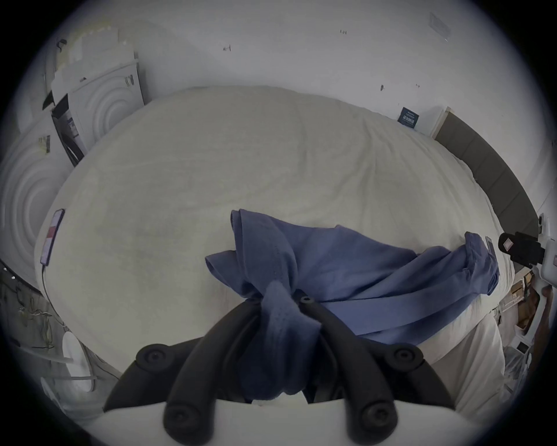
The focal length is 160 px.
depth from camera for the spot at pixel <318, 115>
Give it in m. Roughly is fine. 0.47 m
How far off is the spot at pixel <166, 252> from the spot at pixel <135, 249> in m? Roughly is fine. 0.06 m
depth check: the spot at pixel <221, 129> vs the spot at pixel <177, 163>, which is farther The spot at pixel <221, 129>
